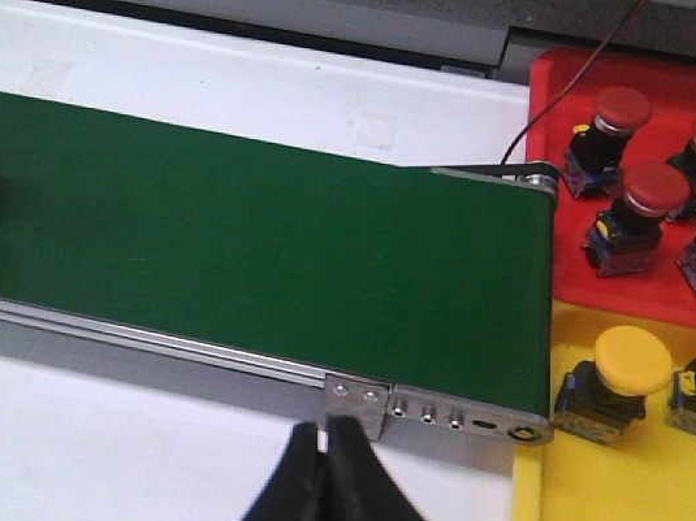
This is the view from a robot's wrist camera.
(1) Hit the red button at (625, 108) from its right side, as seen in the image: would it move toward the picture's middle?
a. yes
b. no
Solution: a. yes
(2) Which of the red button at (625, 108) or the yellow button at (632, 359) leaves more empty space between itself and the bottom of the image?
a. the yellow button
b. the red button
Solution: b. the red button
